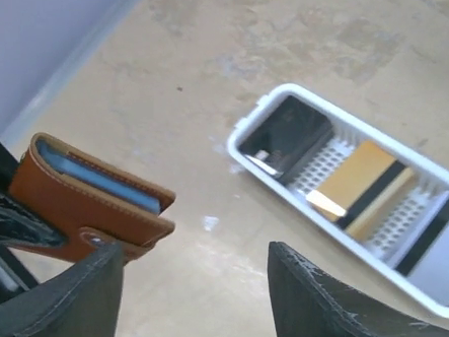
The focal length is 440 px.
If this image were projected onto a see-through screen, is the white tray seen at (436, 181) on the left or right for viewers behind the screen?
left
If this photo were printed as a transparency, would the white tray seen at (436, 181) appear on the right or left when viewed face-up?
right
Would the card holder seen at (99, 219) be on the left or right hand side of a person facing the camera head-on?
right
